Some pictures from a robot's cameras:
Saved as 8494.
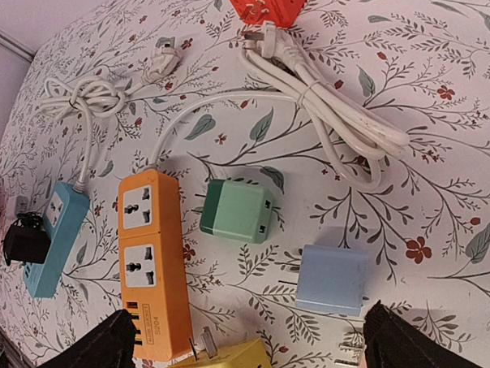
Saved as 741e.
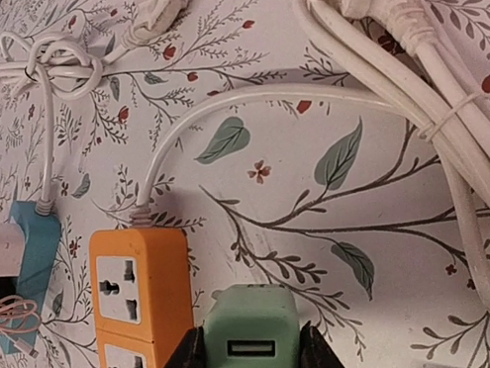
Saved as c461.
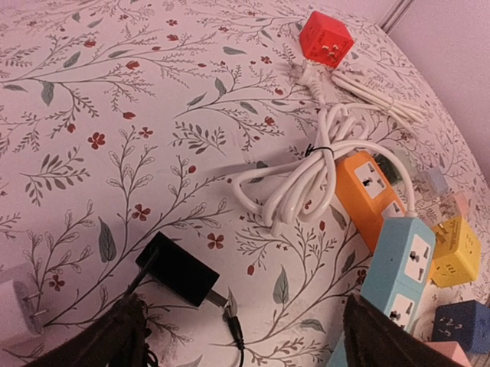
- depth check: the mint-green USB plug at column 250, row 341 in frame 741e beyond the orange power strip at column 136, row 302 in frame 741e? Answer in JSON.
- {"result": false}
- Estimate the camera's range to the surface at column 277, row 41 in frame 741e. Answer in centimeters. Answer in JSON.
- {"result_cm": 16}
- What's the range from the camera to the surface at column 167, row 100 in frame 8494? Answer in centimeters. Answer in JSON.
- {"result_cm": 28}
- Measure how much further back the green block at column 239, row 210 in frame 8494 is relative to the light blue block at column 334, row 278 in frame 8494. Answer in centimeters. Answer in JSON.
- {"result_cm": 4}
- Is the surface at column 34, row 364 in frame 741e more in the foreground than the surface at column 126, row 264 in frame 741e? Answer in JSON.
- {"result": false}
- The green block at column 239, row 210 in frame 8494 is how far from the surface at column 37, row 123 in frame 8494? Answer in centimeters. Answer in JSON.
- {"result_cm": 48}
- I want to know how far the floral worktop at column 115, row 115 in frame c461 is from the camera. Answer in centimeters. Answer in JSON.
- {"result_cm": 22}
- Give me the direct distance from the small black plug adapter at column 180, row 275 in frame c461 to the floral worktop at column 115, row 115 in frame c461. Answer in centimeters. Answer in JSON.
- {"result_cm": 16}
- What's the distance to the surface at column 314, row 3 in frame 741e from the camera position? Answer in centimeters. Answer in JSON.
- {"result_cm": 12}
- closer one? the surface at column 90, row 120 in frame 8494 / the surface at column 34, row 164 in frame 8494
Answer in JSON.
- {"result": "surface at column 90, row 120 in frame 8494"}
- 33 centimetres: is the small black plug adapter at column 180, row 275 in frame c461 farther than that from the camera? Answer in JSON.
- {"result": false}
